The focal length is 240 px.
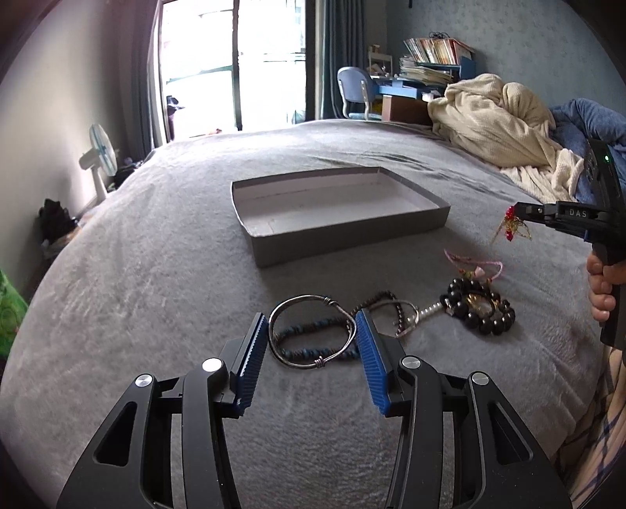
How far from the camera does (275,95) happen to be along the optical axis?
2.233 meters

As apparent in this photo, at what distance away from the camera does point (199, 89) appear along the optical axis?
2.074 m

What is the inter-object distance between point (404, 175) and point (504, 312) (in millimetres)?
412

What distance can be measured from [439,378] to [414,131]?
52.37 inches

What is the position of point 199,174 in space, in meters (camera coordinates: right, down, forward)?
(-0.271, -0.201, 0.508)

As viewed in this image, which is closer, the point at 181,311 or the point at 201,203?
the point at 181,311

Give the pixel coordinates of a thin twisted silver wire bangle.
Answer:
[313, 333]

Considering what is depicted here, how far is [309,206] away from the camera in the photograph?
1.207 ft

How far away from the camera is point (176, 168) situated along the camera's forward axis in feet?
1.861

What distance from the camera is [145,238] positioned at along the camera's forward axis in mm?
288

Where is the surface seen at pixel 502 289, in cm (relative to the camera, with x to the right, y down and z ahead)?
(23.0, 3.7, 22.4)

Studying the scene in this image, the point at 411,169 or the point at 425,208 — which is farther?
the point at 411,169

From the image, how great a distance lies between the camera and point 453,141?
1000 mm

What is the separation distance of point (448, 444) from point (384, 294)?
0.148 meters

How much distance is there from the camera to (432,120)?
43.49 inches

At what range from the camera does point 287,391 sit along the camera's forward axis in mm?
139

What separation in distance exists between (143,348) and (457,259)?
0.352 meters

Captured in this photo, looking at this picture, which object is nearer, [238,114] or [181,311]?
[181,311]
